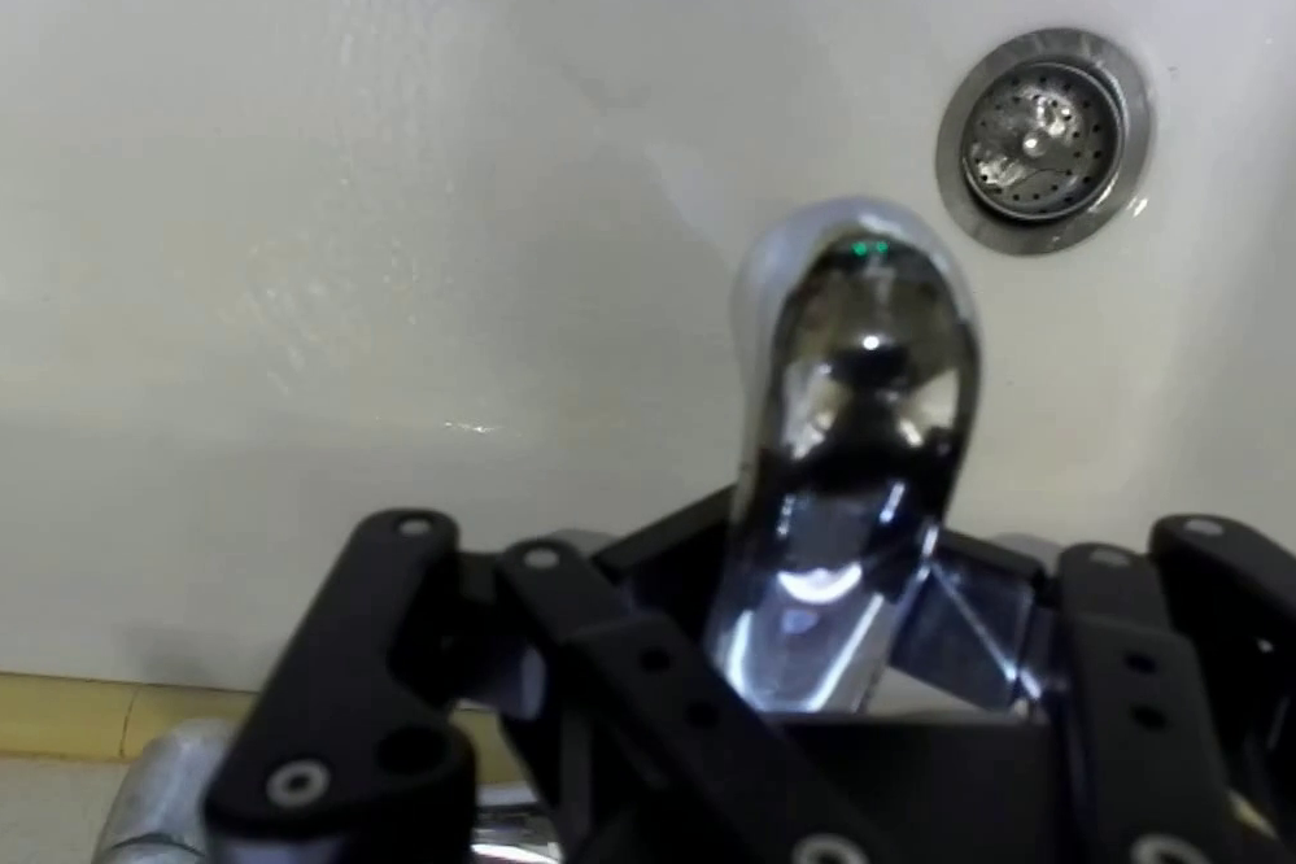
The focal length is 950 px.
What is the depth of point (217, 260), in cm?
46.8
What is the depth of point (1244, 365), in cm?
48.8
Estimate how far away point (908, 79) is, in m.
0.470
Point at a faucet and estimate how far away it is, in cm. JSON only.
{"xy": [852, 314], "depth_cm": 12.7}
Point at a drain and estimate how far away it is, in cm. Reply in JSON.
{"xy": [1042, 142], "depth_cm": 48.4}
